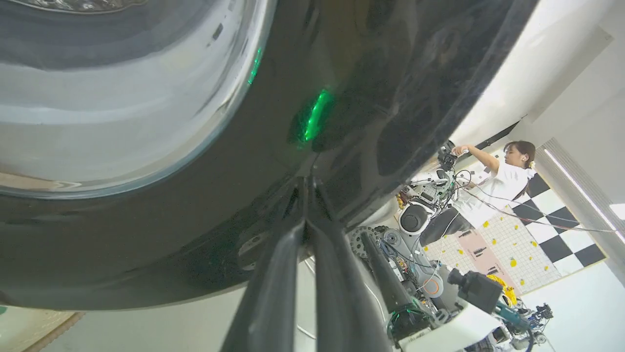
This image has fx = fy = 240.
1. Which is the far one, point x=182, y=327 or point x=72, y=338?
point x=182, y=327
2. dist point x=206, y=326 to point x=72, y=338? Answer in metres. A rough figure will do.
0.27 metres
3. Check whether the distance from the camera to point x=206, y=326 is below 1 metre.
yes
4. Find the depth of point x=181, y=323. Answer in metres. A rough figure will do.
0.53 metres
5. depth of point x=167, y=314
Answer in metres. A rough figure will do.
0.51 metres
